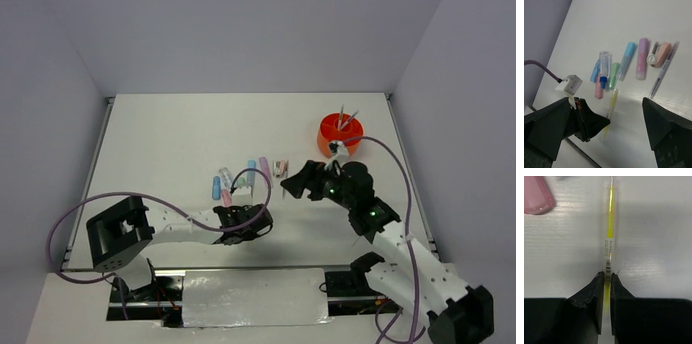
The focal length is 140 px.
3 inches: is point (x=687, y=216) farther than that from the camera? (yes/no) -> yes
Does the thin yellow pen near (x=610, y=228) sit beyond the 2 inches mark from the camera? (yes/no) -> yes
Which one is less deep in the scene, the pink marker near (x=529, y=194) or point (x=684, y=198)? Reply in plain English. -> The pink marker near (x=529, y=194).
